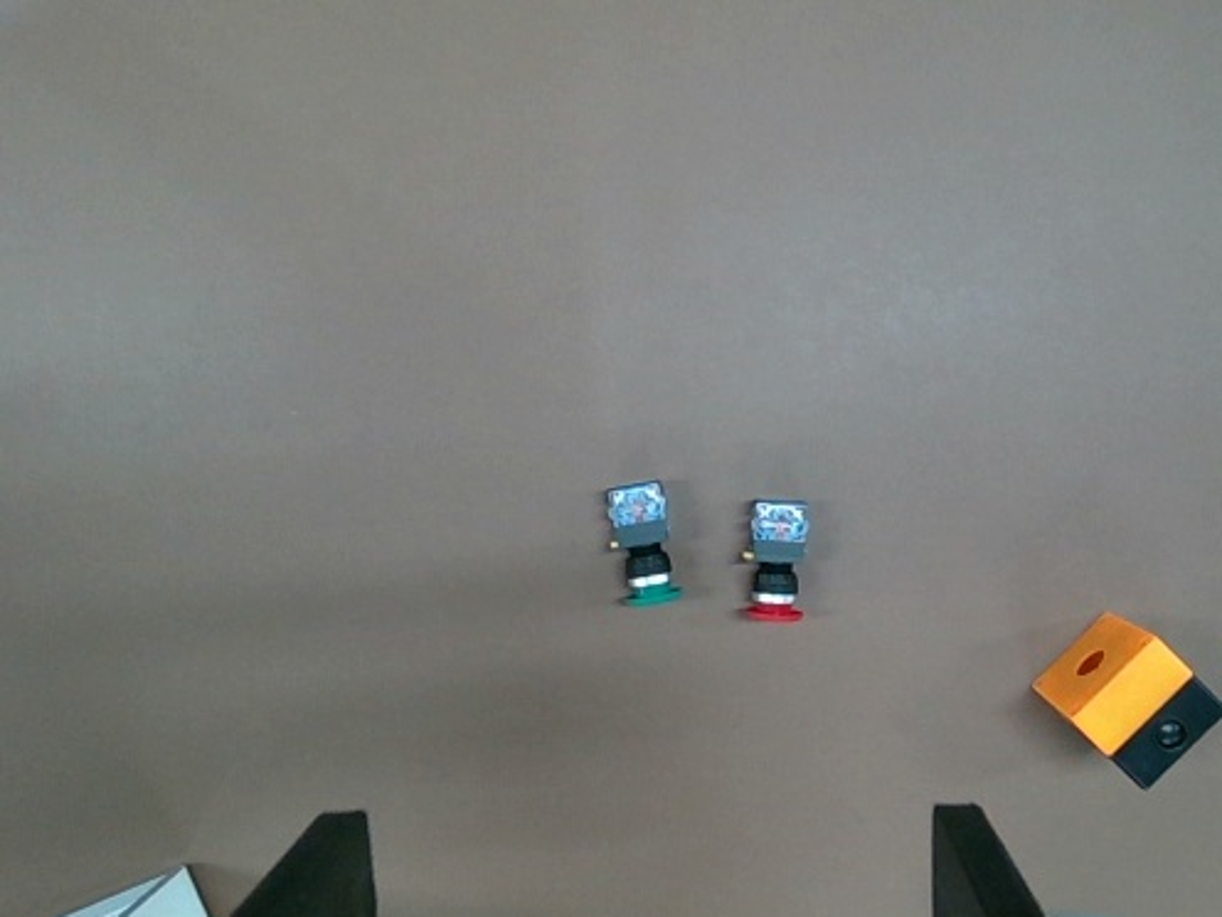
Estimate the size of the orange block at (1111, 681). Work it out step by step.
True size ≈ 7.1 cm
Opposite edges: (1072, 721), (1156, 637)
Size in pixels = sqrt((1156 - 1072)^2 + (721 - 637)^2) = 119 px
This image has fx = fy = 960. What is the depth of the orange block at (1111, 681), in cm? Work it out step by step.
Depth = focal length * true size / size in pixels = 960 * 7.1 / 119 = 57.3 cm
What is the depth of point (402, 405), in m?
0.629
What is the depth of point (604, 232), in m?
0.620
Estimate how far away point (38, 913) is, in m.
0.656
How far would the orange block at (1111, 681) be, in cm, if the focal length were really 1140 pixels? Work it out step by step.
Depth = focal length * true size / size in pixels = 1140 * 7.1 / 119 = 68.0 cm
